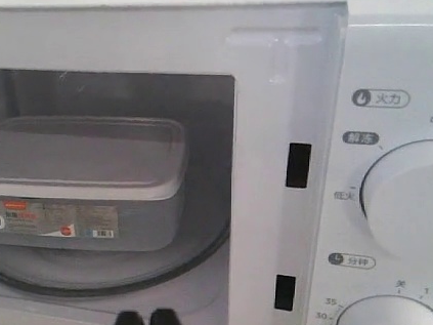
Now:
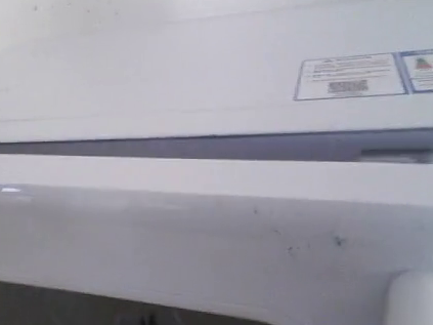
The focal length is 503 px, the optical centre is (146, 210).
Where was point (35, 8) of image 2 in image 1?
out of view
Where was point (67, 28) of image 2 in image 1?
out of view
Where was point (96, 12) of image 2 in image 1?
out of view
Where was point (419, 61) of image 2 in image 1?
out of view
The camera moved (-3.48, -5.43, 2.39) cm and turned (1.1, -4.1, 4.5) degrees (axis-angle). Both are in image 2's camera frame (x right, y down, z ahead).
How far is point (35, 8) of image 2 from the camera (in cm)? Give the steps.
Match in image 1: out of view, so can't triangulate
Estimated depth: about 52.0 cm
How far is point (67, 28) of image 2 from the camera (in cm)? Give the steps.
Match in image 1: out of view, so can't triangulate
Estimated depth: about 52.0 cm
